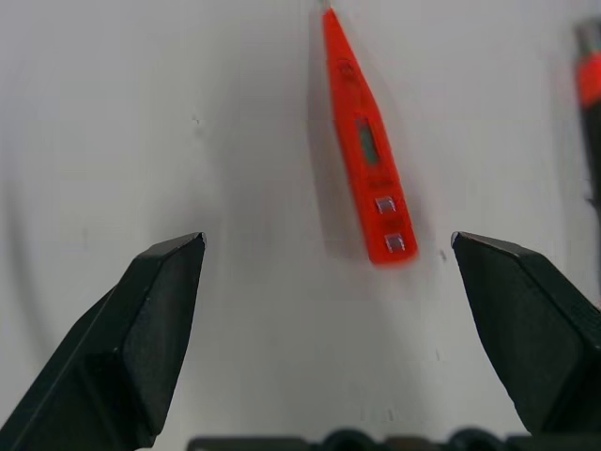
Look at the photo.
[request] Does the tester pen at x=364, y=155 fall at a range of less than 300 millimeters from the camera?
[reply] Yes.
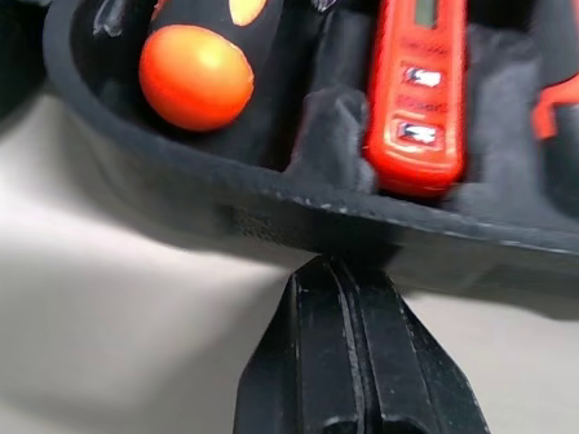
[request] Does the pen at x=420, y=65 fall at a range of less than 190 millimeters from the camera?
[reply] Yes.
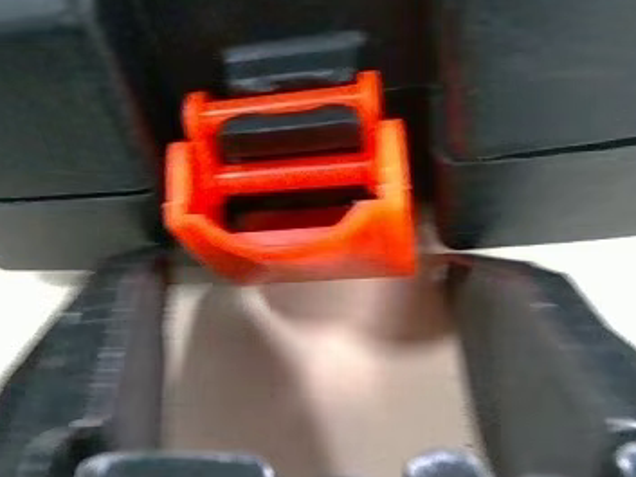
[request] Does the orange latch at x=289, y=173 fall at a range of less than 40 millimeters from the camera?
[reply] No.
